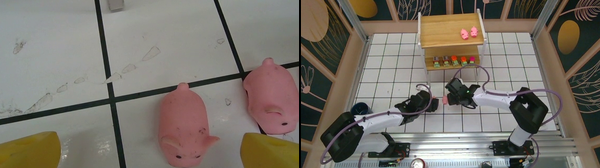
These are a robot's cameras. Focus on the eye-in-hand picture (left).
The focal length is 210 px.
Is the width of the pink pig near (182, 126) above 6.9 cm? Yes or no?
No
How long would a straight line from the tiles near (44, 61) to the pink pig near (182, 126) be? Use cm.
The distance is about 10.8 cm.
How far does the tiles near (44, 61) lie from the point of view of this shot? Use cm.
That's 15.1 cm.
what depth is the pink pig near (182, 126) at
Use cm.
I'd say 11.9 cm.
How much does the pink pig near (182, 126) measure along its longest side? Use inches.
My estimate is 1.8 in.
